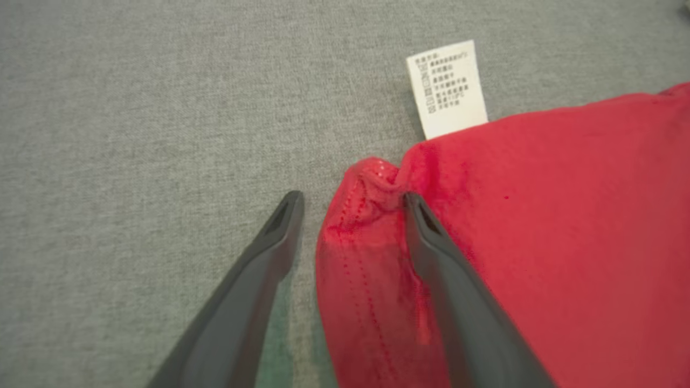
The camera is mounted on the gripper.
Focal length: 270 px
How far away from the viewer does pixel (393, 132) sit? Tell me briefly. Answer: The camera sees pixel (393, 132) at a depth of 10.9 centimeters.
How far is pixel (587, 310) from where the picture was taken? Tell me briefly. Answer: Relative to the camera, pixel (587, 310) sits at a depth of 8.5 centimeters.
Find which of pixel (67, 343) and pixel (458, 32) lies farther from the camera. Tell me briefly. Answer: Between pixel (67, 343) and pixel (458, 32), the greater distance from the camera belongs to pixel (458, 32).
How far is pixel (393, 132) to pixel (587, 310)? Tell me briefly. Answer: The straight-line distance between pixel (393, 132) and pixel (587, 310) is 9.3 centimeters.
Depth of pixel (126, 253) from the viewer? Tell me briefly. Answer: From the lens, pixel (126, 253) is about 9.1 centimeters away.
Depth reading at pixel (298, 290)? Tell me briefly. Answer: Pixel (298, 290) lies at roughly 8.9 centimeters from the camera.
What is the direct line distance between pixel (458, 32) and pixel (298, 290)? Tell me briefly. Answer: From pixel (458, 32) to pixel (298, 290) it is 14.3 centimeters.
